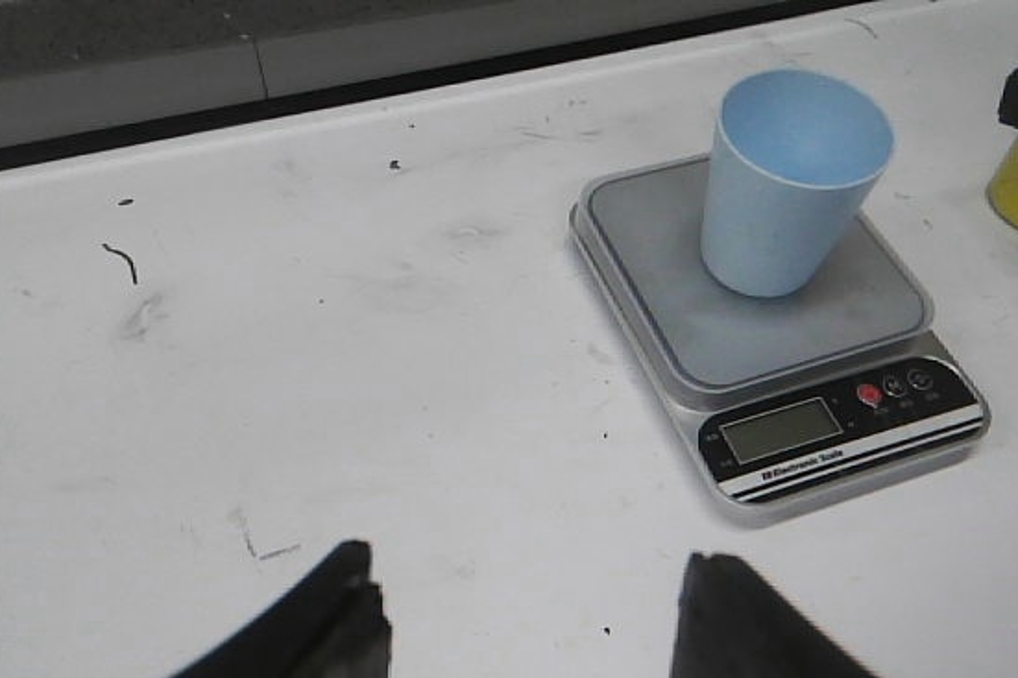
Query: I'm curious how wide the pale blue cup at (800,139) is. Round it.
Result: 6 cm
